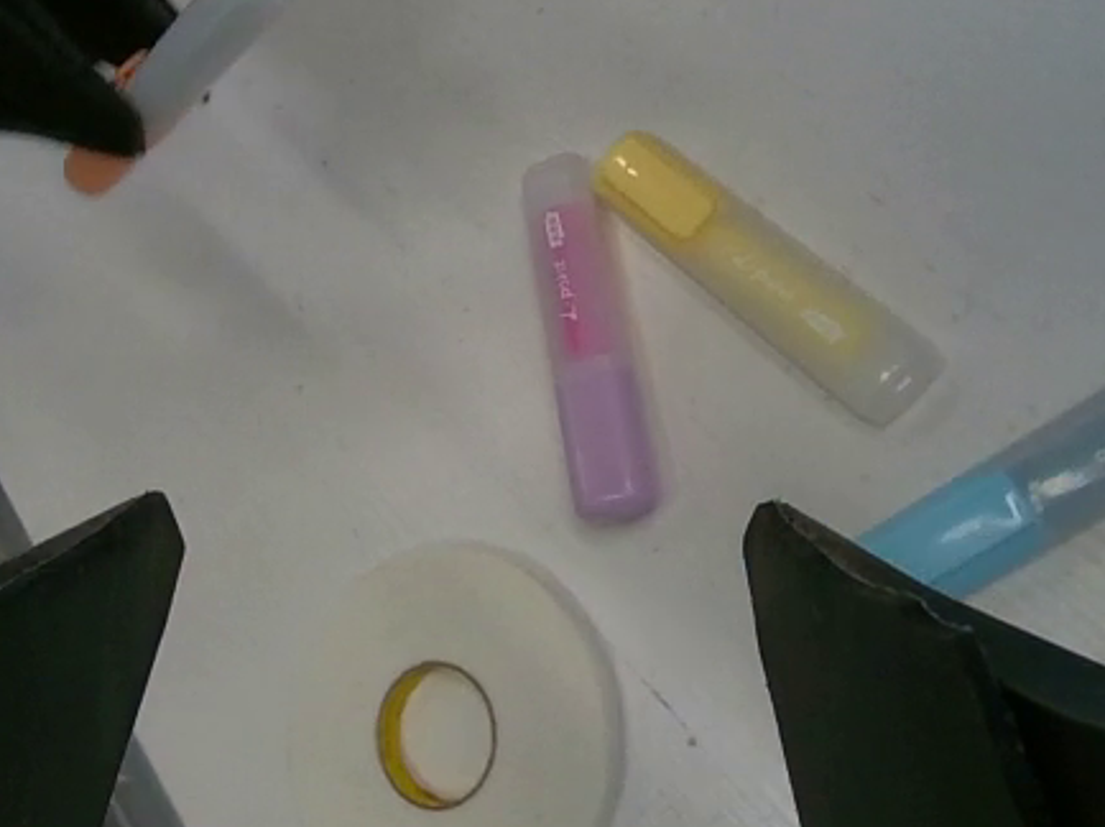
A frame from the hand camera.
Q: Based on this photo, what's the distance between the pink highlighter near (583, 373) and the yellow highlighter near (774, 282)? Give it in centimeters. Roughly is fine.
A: 6
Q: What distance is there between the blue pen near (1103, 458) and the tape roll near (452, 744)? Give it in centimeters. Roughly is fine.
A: 19
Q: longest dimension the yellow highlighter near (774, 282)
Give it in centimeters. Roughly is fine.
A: 11
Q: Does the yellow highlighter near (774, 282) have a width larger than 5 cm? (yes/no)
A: no
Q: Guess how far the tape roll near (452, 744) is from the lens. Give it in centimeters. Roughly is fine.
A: 30
